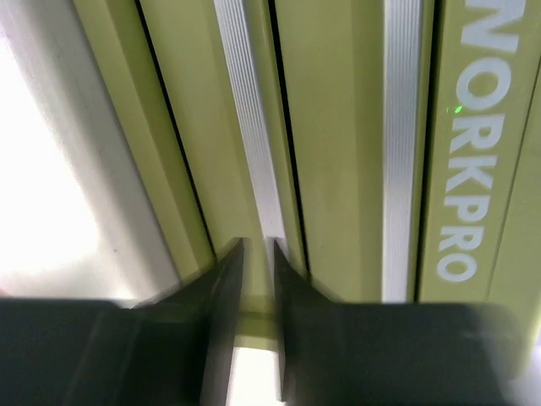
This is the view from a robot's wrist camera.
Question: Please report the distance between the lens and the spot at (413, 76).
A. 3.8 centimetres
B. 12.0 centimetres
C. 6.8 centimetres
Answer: B

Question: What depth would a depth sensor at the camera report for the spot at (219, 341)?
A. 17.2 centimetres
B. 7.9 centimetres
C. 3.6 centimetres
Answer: B

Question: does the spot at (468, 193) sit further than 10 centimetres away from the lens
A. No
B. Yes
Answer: B

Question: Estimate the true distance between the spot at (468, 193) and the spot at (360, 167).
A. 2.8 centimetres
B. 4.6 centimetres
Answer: B

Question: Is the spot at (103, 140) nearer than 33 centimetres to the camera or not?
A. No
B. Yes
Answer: B

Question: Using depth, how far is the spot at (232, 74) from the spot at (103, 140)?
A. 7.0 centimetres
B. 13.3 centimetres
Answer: A

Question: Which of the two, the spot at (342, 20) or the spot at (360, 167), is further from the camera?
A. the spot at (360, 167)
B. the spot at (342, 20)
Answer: A

